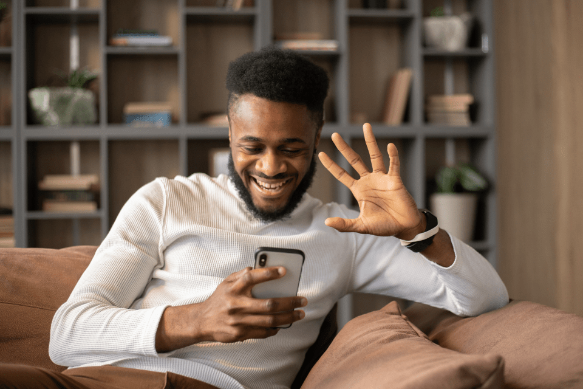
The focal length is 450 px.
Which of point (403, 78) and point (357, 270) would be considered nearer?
point (357, 270)

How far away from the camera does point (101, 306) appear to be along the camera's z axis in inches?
36.0

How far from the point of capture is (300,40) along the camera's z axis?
2629 mm

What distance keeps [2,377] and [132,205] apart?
0.48 m

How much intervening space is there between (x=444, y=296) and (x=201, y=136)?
1.77 meters

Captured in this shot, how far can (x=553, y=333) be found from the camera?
84cm

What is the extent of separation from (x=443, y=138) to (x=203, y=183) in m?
2.19

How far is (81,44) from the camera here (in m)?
2.76

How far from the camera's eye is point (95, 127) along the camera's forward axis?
8.20ft

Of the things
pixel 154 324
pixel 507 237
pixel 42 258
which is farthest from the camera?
pixel 507 237

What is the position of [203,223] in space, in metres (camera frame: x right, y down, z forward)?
(-0.22, 0.07, 1.11)

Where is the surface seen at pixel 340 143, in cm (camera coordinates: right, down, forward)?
(11, -11, 101)

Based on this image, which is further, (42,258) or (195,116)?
(195,116)

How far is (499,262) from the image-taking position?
2.65 m

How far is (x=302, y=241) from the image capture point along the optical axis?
1147 millimetres

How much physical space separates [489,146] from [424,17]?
94 centimetres

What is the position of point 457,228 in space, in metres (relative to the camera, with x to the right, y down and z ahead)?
(0.97, 0.20, 2.63)

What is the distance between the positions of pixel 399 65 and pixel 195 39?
1.31 metres

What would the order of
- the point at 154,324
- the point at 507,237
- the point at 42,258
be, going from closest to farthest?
1. the point at 154,324
2. the point at 42,258
3. the point at 507,237

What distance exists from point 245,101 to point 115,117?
1.95m

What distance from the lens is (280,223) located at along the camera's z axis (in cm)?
119

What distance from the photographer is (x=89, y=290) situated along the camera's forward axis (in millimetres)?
939

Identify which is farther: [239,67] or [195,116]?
[195,116]
